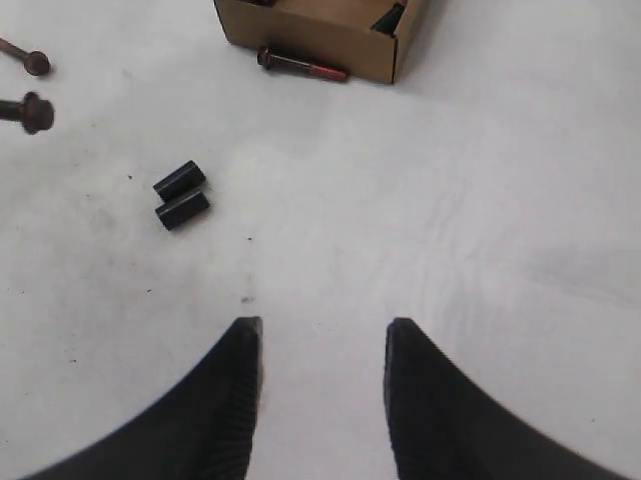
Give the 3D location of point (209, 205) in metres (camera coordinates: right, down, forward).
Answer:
(-0.084, -0.010, 0.357)

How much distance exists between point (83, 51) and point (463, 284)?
37.1 cm

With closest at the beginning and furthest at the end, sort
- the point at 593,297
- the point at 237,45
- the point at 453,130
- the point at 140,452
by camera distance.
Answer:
1. the point at 140,452
2. the point at 593,297
3. the point at 453,130
4. the point at 237,45

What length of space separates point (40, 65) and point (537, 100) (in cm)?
40.2

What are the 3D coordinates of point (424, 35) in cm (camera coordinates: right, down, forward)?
(8.3, -15.5, 41.6)

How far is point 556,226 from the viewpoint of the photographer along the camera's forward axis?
0.334m

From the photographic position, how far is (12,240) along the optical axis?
1.161 feet

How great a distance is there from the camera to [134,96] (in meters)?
0.405

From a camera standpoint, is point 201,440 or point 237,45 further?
point 237,45

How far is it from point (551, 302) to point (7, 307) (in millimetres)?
358

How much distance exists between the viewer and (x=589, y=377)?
29.2 cm

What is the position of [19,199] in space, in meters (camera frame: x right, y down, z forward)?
(-0.228, -0.014, 0.368)

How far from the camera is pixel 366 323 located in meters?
0.313

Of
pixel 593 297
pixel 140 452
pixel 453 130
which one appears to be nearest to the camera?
pixel 140 452

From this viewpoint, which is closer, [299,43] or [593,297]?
[593,297]

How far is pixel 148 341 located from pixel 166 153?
144 mm

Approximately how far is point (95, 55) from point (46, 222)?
0.160 m

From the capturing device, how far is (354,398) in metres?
0.295

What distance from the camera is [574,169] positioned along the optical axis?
0.352 meters

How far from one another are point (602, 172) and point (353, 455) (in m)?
0.256

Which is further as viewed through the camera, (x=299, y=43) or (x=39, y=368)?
(x=299, y=43)

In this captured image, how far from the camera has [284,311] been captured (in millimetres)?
320

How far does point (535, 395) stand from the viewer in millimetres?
289
